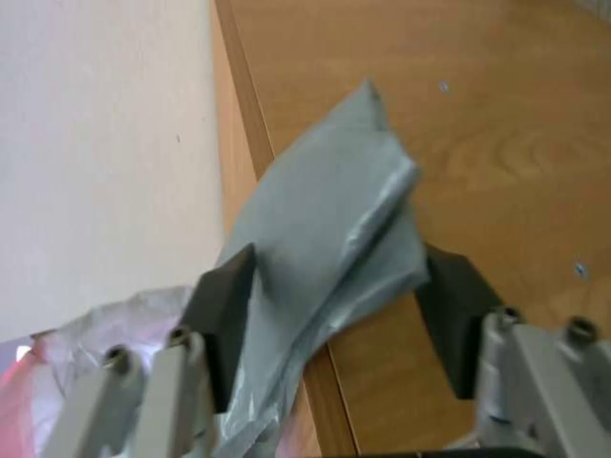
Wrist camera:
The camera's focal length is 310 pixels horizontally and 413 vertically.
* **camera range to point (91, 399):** 7 centimeters
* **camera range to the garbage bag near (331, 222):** 11 centimeters
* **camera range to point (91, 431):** 6 centimeters
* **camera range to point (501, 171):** 20 centimeters
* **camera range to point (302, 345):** 12 centimeters
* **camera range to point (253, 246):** 13 centimeters
